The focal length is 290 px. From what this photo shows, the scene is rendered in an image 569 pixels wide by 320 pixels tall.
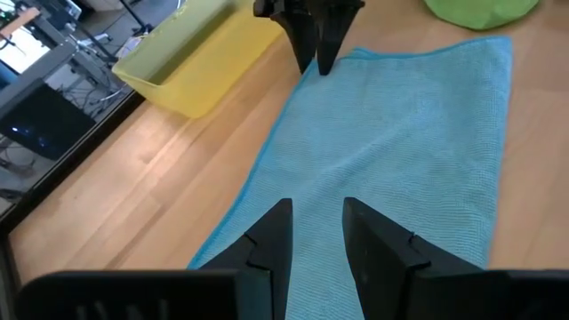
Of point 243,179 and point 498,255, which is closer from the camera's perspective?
point 498,255

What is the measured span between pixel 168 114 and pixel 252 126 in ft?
0.561

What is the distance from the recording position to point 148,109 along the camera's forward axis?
1.525ft

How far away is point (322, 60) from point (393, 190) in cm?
16.9

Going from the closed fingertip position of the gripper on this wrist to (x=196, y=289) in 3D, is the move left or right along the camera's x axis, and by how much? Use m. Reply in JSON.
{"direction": "left", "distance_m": 0.021}

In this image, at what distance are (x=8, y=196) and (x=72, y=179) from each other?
0.094 m

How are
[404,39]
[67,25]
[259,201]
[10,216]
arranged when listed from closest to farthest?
[259,201] → [404,39] → [10,216] → [67,25]

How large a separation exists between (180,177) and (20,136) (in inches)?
110.42

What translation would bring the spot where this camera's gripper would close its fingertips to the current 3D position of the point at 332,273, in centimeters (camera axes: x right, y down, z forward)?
(2.2, 6.0, 9.6)

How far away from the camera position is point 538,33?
0.257 metres

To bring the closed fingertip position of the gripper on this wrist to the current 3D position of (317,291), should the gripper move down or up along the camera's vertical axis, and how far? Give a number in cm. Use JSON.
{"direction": "down", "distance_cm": 7.1}

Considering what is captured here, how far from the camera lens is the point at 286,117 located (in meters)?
0.321

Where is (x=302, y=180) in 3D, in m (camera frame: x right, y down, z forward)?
(0.014, 0.016, 0.262)

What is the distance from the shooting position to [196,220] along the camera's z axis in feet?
0.938

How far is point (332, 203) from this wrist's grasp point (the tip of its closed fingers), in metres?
0.132

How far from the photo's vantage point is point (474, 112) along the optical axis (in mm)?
235

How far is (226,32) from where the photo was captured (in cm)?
37.1

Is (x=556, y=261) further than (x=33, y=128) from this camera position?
No

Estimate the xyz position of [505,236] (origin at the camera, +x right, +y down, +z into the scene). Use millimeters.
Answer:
(137, 46, 178)

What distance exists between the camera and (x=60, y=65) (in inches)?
100.44

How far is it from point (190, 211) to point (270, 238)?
247 millimetres

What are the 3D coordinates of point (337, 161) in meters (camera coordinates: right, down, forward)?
(0.045, -0.002, 0.260)

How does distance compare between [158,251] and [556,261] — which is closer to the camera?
[556,261]

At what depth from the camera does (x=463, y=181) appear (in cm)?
20.6

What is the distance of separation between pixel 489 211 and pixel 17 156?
3519 millimetres

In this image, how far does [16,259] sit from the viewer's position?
0.369 metres

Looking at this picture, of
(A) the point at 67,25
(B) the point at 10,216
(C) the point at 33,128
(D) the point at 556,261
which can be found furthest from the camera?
(A) the point at 67,25
